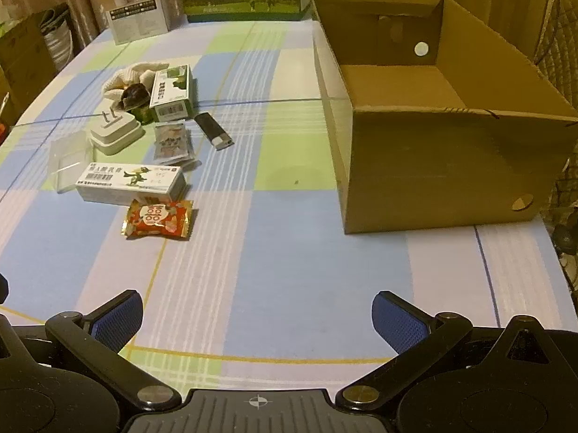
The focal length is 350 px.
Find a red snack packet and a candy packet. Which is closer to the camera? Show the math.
Red snack packet: pixel (163, 218), depth: about 32.6 cm
Candy packet: pixel (174, 148), depth: about 38.6 cm
Compare the depths: 32.6 < 38.6
Closer: red snack packet
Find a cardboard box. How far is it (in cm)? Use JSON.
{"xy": [447, 129], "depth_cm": 21.4}
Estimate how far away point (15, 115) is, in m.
1.10
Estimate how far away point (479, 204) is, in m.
0.27
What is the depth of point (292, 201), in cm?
34.3
